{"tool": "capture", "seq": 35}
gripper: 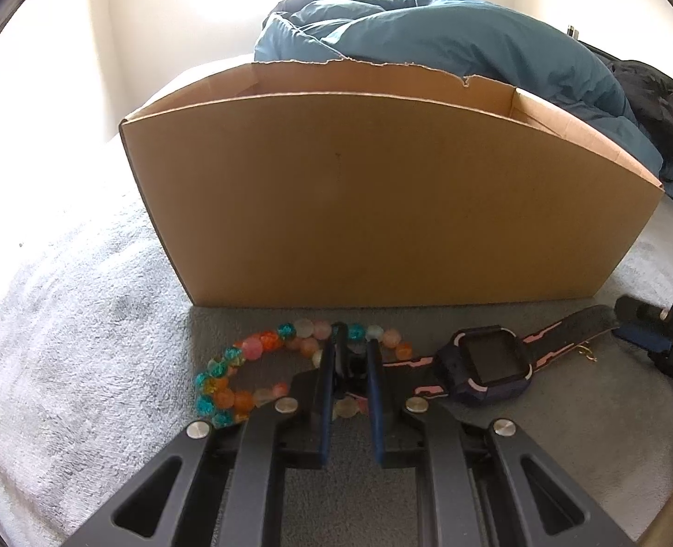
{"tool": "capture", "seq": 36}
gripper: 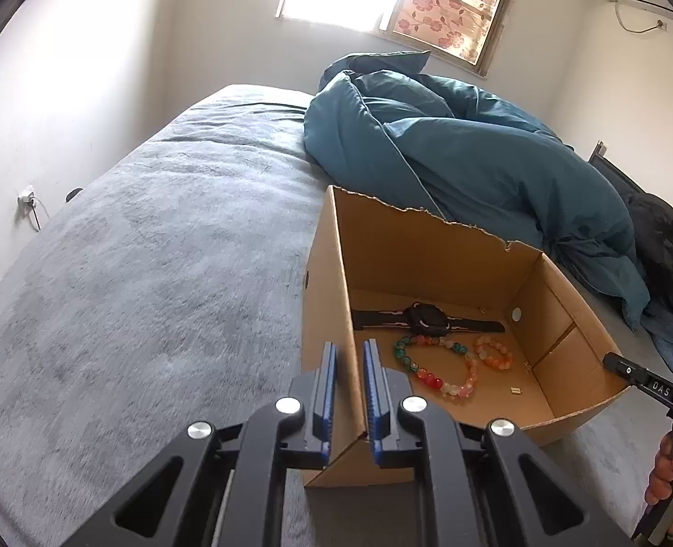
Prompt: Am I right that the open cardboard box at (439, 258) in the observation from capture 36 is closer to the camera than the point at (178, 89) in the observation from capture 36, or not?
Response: Yes

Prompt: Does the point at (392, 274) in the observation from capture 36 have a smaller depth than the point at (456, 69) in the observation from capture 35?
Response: Yes

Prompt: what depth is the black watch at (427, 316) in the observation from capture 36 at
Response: About 29.4cm

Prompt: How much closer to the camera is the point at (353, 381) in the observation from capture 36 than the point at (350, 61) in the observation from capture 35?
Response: 12.3cm

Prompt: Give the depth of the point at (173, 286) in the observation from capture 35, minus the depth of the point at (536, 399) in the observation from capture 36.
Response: -8.9cm

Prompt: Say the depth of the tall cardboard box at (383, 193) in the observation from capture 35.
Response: About 10.2cm

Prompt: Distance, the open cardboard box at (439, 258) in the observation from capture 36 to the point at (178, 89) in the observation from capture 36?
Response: About 203.2cm

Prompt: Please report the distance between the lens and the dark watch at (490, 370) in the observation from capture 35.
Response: About 11.3cm

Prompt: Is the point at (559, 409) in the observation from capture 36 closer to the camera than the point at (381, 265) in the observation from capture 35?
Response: No

